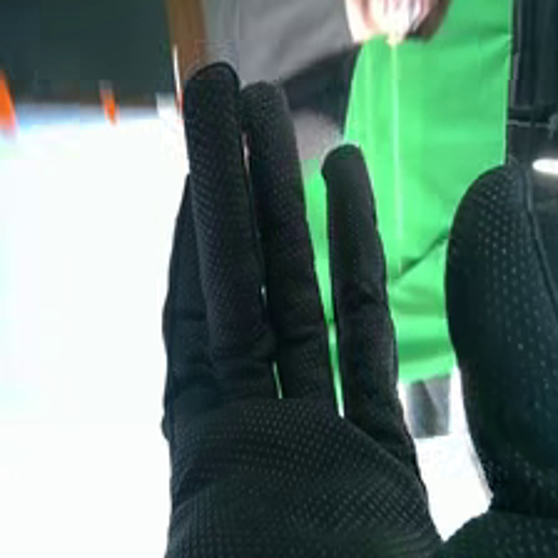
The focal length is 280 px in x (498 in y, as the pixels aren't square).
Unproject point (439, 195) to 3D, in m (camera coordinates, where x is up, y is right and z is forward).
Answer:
(0.226, 0.778, 1.379)

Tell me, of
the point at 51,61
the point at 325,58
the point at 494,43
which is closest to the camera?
the point at 51,61

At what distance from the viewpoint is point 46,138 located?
17.1 cm

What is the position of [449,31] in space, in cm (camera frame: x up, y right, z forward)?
(60.9, 73.8, 122.6)

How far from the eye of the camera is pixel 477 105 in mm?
1267

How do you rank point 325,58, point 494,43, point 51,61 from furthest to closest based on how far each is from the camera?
1. point 494,43
2. point 325,58
3. point 51,61

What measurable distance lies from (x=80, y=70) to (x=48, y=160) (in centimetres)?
5.0

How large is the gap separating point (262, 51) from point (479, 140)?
1.098 m

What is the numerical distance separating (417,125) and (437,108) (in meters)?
0.092

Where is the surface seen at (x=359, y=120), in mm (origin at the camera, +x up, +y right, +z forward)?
(423, 376, 1352)

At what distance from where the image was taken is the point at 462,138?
1303 mm

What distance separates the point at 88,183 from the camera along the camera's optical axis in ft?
0.660

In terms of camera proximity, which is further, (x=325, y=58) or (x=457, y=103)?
(x=457, y=103)

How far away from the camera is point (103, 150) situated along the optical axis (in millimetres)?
216

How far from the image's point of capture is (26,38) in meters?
0.163

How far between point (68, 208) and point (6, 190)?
0.122 feet

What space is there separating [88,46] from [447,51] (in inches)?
56.56

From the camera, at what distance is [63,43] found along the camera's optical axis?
18.7 centimetres

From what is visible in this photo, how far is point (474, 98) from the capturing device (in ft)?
4.143

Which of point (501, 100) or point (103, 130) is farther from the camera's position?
point (501, 100)

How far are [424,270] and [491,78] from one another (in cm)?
56.8

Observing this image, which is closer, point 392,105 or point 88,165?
point 88,165

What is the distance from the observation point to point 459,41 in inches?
48.35
